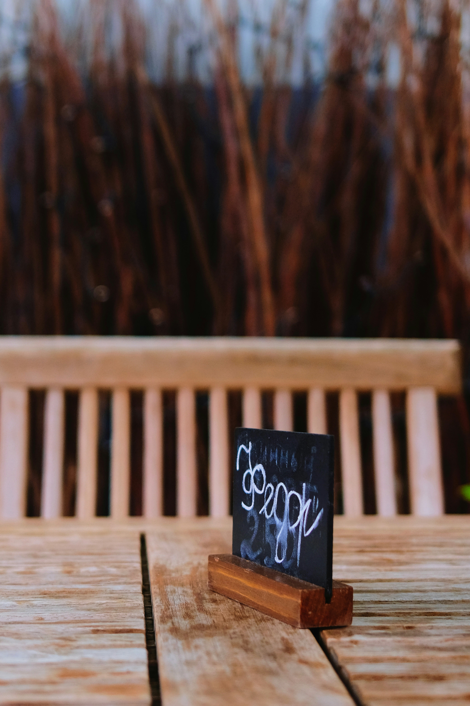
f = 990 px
(1) What does the black slate sign @ 285,502 measure lengthwise? Use millimeters. Format: JSON
Solution: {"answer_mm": 116}
(2) Estimate the camera's range to the black slate sign @ 285,502. Use millimeters. Format: JSON
Solution: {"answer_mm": 648}
